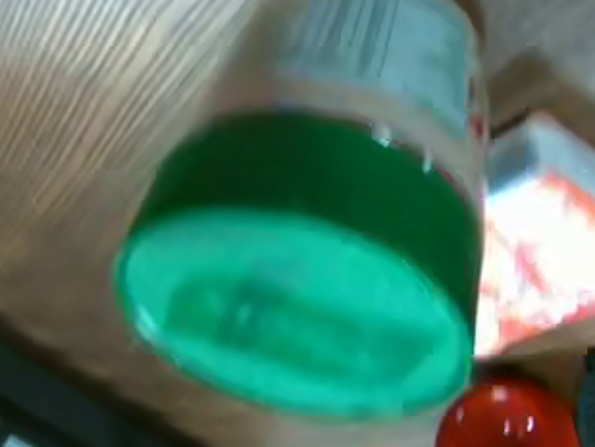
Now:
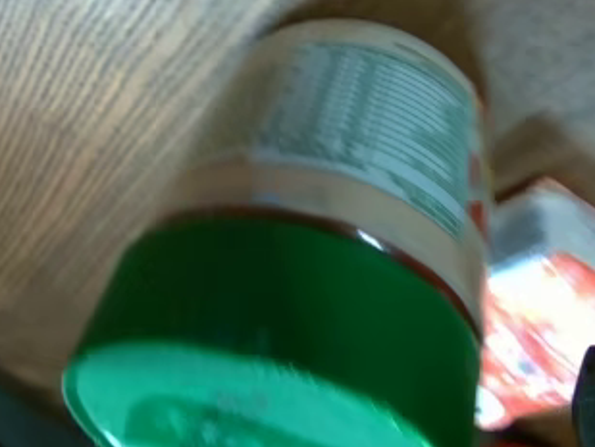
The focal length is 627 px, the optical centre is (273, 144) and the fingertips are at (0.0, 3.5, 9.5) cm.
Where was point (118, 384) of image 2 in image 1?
[165, 263]
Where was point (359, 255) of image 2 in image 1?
[376, 143]
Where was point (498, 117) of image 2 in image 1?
[494, 54]
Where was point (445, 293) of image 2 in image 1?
[451, 181]
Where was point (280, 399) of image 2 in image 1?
[309, 261]
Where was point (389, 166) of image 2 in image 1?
[400, 77]
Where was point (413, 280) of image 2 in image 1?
[423, 167]
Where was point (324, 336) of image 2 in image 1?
[349, 202]
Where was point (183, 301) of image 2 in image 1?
[226, 177]
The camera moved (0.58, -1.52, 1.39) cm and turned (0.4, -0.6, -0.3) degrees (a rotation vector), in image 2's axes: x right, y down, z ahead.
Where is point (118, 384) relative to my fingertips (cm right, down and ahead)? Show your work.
Same point in image 1: (165, 263)
Lens distortion: small
Corrected for the turn = (165, 263) rotated by (-0.4, 0.6, 0.3) degrees = (171, 267)
Shift in y = 267 - 384 = -117 px
Pixels from centre = 267 - 144 = 123 px
Depth = (focal length * move down - pixels from centre * move ahead) / shift = (627 * (-1.52) - 123 * 1.39) / (-117) = (-953.04 - 170.97) / (-117) = -1124.01 / (-117) = 9.6 cm
Right of the camera = (x - centre x) * depth / focal length = (118 - 273) * 9.6 / 627 = -2.4 cm
Down from the camera = (y - centre y) * depth / focal length = (384 - 144) * 9.6 / 627 = 3.7 cm
Offset = (right, down, depth) - fingertips = (-2.4, 3.7, 9.6) - (0.0, 3.5, 9.5) = (-2.4, 0.2, 0.1) cm
Would the fingertips close on that exact spot? maybe
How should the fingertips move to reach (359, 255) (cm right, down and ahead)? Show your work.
Same point in image 1: (376, 143)
Lens distortion: small
Corrected for the turn = (376, 143) rotated by (-0.4, 0.6, 0.3) degrees = (383, 148)
Shift in y = 148 - 255 = -107 px
Pixels from centre = 148 - 144 = 4 px
Depth = (focal length * move down - pixels from centre * move ahead) / shift = (627 * (-1.52) - 4 * 1.39) / (-107) = (-953.04 - 5.56) / (-107) = -958.6 / (-107) = 9.0 cm
Right of the camera = (x - centre x) * depth / focal length = (359 - 273) * 9.0 / 627 = 1.2 cm
Down from the camera = (y - centre y) * depth / focal length = (255 - 144) * 9.0 / 627 = 1.6 cm
Offset = (right, down, depth) - fingertips = (1.2, 1.6, 9.0) - (0.0, 3.5, 9.5) = (1.2, -1.9, -0.5) cm
Would the fingertips close on that exact spot? no
